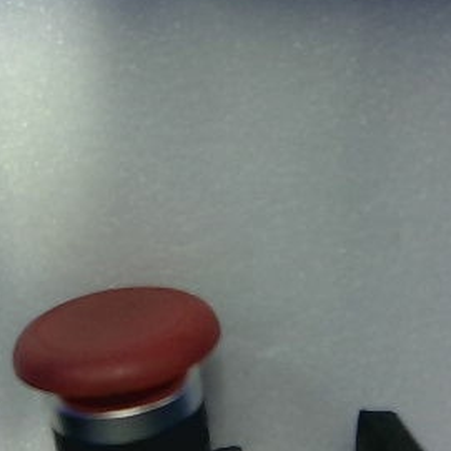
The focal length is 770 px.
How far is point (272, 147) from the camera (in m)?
0.158
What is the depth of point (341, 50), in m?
0.156
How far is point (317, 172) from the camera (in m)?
0.159
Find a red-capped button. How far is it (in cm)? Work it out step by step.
Position in the image: (117, 348)
Edges: (13, 362), (218, 336)
Apparent size = sqrt((218 - 13)**2 + (362 - 336)**2) = 207 px
True size ~ 3.7 cm
Distance = focal length * true size / apparent size = 770 * 3.7 / 207 = 13.8 cm
